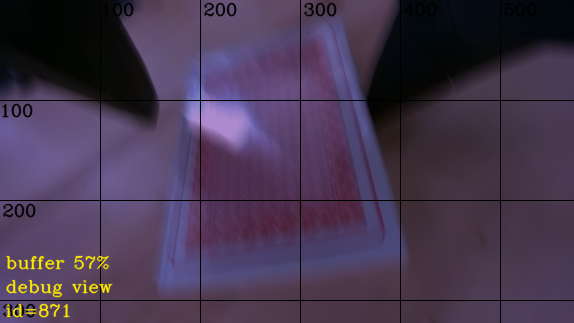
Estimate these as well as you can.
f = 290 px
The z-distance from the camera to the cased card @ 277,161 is 9 centimetres.
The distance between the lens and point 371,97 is 10 centimetres.
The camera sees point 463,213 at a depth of 7 centimetres.
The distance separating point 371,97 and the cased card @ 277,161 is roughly 4 centimetres.
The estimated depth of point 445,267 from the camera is 7 centimetres.
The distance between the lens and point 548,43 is 4 centimetres.
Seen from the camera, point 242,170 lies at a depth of 10 centimetres.
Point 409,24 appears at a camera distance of 8 centimetres.
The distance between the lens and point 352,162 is 9 centimetres.
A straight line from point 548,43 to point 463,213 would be 5 centimetres long.
